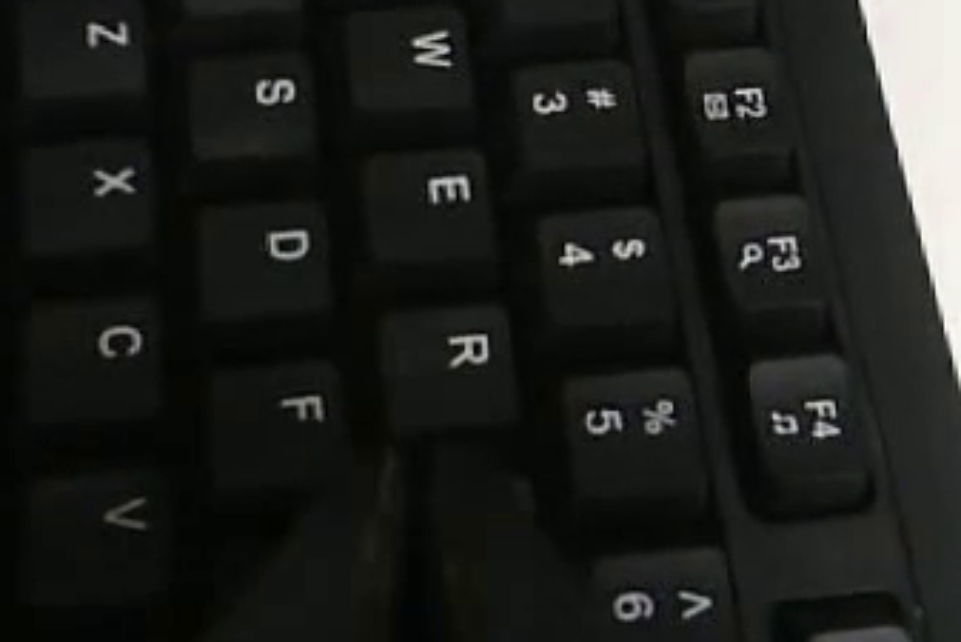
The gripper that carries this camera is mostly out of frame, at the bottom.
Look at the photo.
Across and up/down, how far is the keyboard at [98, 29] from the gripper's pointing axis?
left: 0.036 m / up: 0.037 m
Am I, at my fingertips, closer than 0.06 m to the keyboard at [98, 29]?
no
